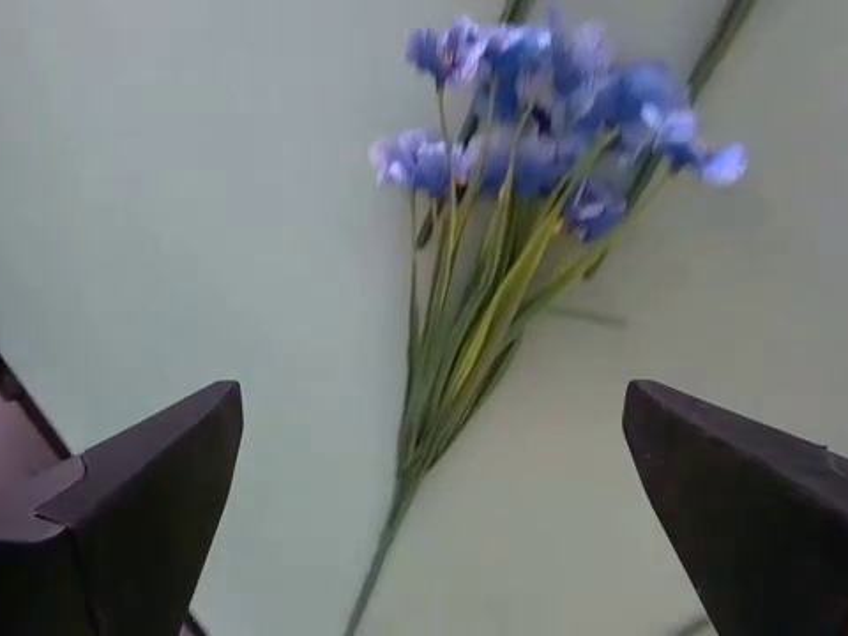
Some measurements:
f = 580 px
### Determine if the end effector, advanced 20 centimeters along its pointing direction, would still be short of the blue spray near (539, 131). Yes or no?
No

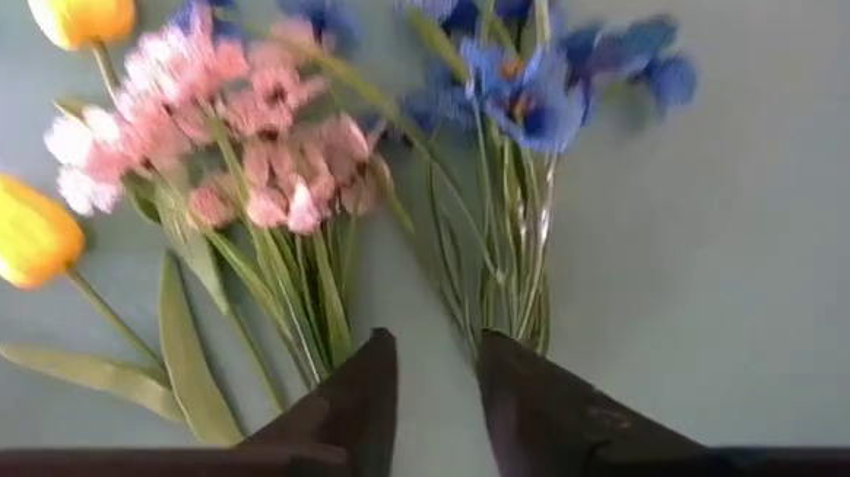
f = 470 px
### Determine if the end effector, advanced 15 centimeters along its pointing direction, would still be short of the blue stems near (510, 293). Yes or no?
No

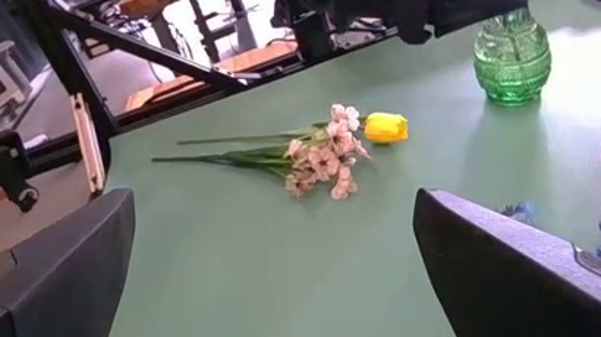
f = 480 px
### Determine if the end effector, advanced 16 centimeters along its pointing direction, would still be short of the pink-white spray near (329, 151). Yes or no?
Yes

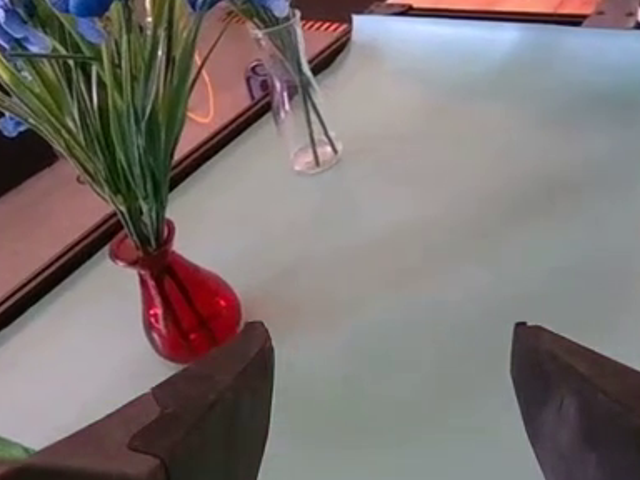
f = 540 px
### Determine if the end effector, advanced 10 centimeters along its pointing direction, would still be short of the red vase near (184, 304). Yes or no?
Yes

